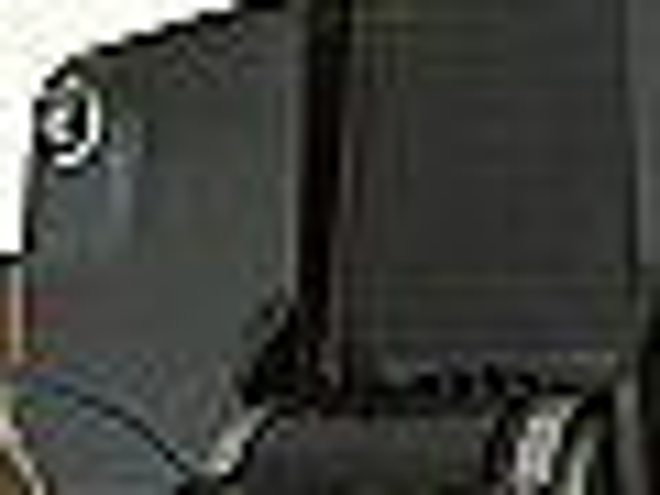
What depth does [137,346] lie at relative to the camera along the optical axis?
0.61m

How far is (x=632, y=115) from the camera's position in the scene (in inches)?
17.50

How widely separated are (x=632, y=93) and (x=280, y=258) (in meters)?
0.21

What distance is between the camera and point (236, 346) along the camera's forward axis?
56.3 cm

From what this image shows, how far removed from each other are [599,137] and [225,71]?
0.23 m

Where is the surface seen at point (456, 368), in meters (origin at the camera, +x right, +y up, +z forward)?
(0.066, -0.063, 0.511)

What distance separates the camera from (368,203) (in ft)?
1.86

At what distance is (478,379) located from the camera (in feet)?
1.65

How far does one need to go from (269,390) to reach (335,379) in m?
0.04

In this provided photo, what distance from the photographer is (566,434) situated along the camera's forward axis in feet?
1.23

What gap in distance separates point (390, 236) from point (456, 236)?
42 mm

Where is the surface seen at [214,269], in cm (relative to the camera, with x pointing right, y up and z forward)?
(-6.4, -1.3, 58.2)

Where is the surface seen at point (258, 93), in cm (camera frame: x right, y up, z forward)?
(-3.9, 8.9, 58.1)

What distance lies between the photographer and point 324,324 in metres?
0.55

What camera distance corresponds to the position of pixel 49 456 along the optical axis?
642mm

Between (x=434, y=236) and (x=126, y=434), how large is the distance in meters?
0.22

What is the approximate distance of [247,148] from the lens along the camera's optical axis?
581mm
